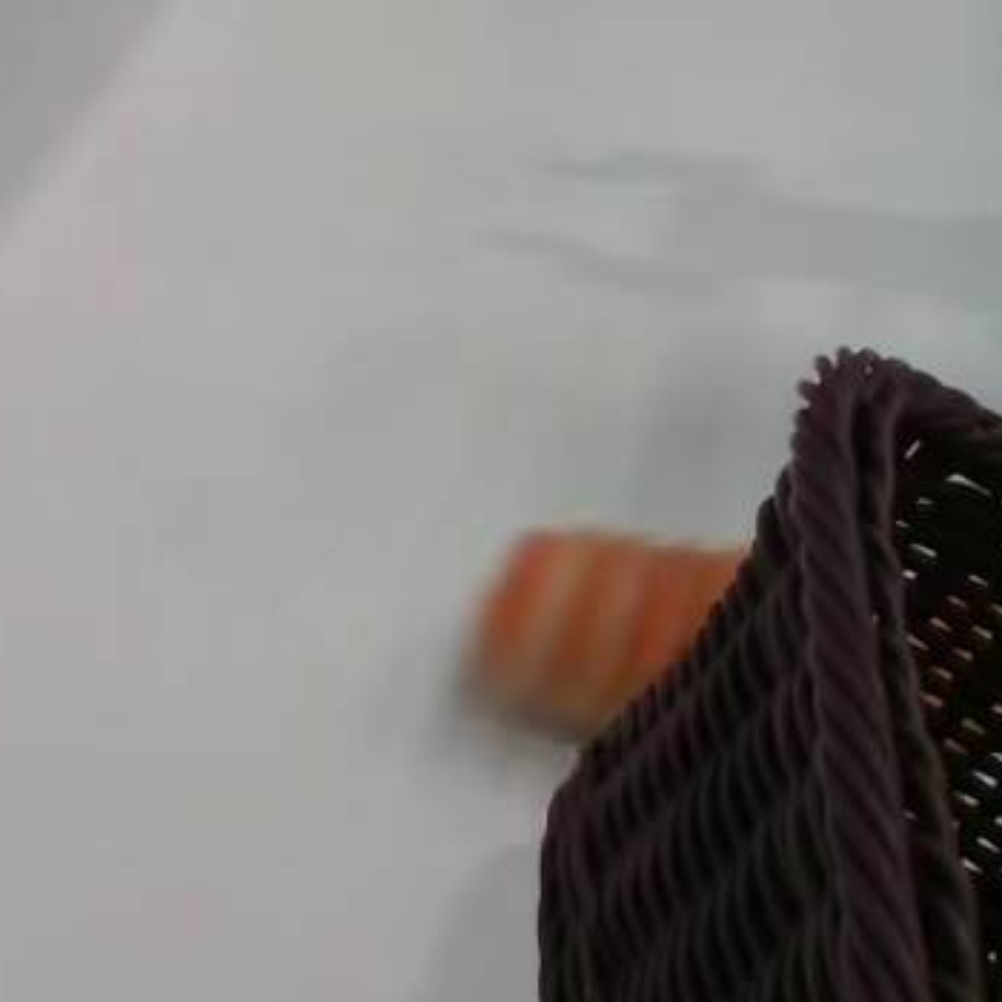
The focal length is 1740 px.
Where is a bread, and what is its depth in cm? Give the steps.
Location: (579, 614)
Edges: (531, 726), (636, 536)
Size in the image = √((636 - 531)² + (726 - 536)²) = 217 px
Actual size ≈ 7.4 cm
Depth = focal length · actual size / size in the image = 1740 · 7.4 / 217 = 59.3 cm
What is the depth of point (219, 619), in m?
0.622
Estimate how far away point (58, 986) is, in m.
0.515
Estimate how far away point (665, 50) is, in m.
0.911
